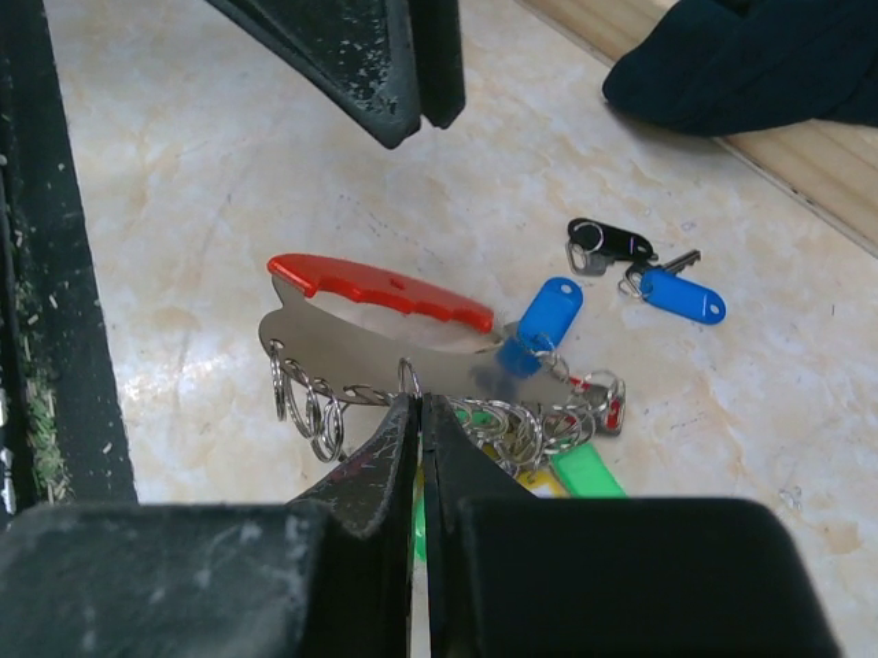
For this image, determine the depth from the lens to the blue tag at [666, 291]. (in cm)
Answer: About 28.4cm
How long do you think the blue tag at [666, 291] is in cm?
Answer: About 4.9cm
